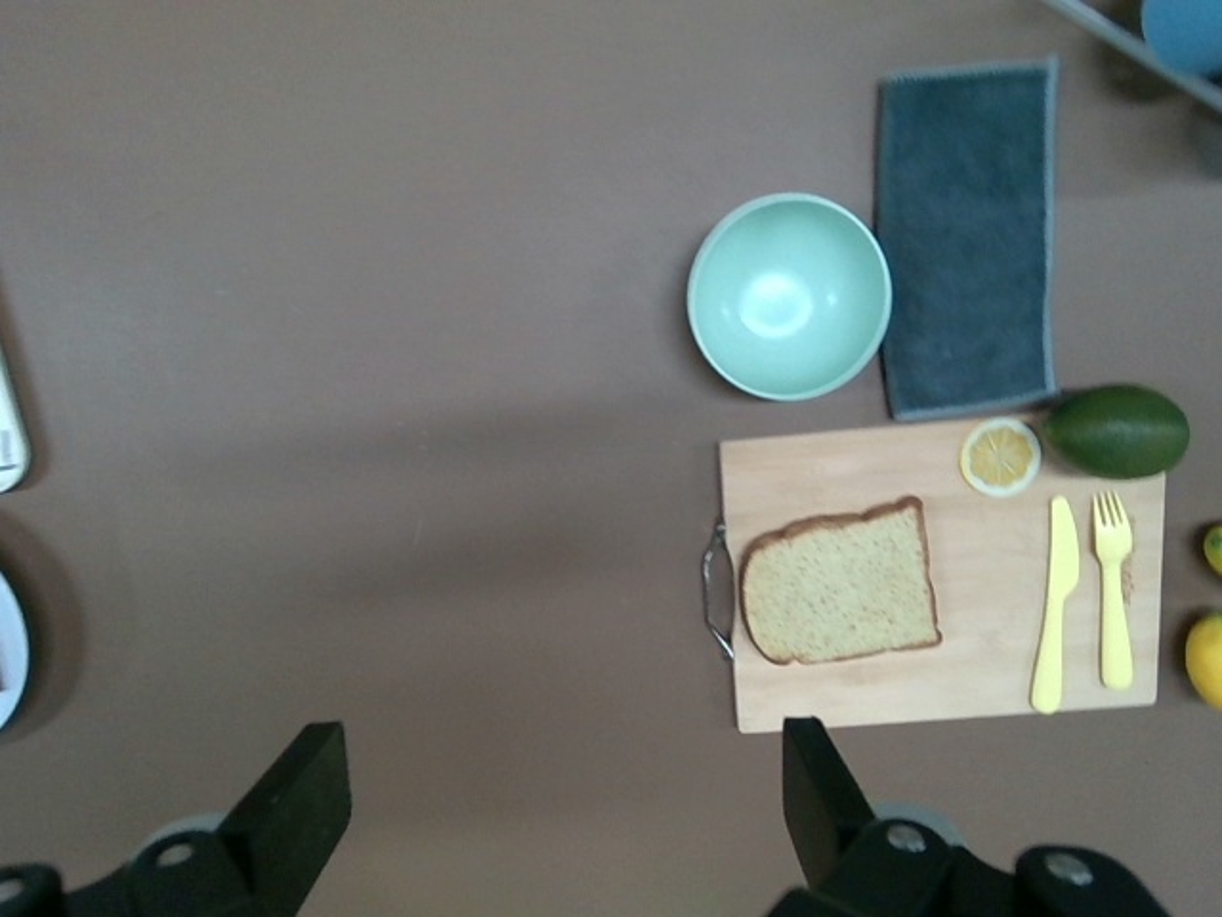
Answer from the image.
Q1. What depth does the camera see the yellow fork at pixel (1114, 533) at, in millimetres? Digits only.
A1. 547

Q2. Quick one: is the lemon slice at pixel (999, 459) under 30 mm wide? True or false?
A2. false

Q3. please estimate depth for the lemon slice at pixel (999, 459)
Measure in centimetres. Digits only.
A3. 54.3

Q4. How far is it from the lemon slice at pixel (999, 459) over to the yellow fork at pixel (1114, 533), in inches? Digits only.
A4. 4.1

